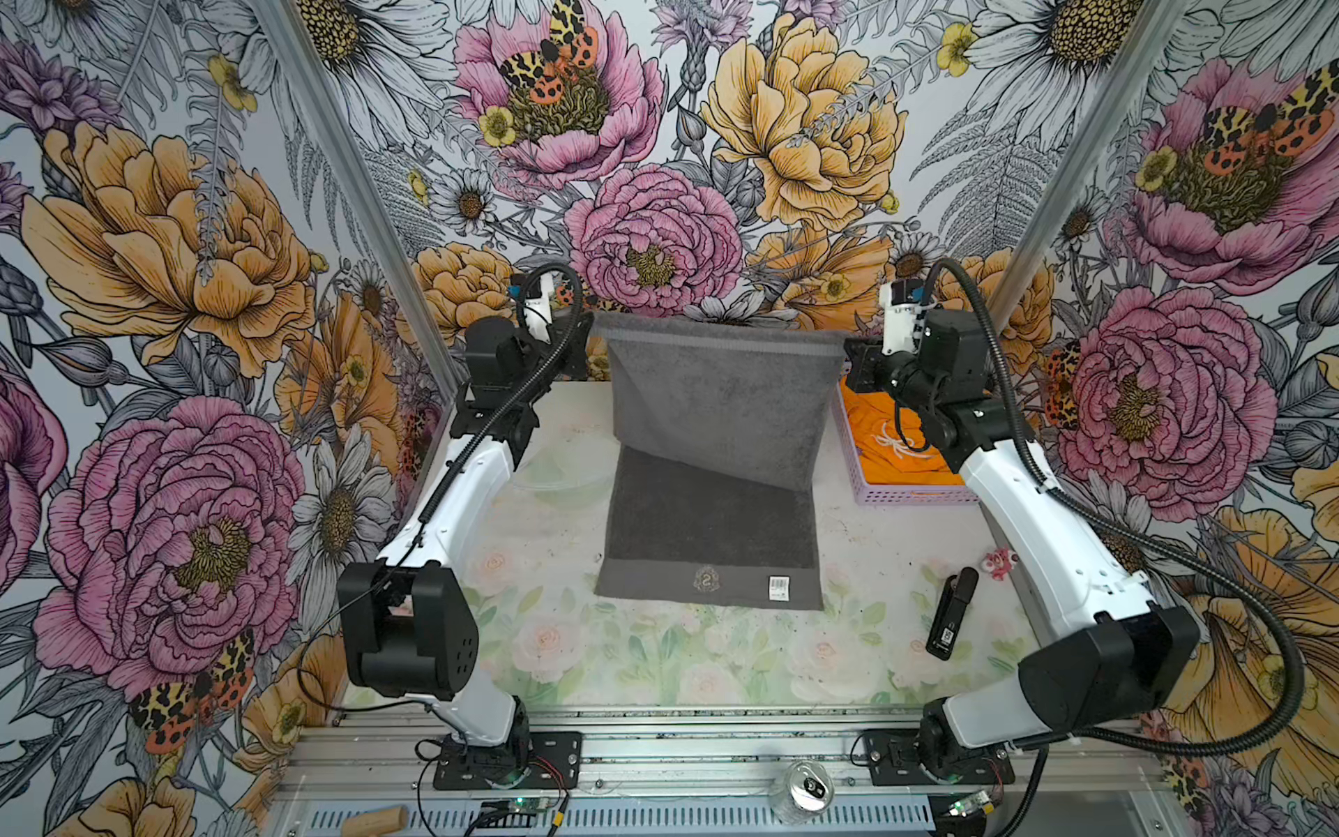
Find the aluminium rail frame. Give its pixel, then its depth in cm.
(793, 769), 63.3 cm
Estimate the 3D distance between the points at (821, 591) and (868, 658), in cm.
12.5
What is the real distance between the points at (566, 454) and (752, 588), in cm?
47.4
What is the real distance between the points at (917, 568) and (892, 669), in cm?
19.9
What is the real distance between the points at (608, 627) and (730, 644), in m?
0.204
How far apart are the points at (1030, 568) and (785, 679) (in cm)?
45.8
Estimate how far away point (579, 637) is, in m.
0.872
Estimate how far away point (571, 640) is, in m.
0.866
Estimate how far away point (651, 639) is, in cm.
86.5
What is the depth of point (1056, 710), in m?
0.449
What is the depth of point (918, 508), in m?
1.023
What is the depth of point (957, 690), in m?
0.822
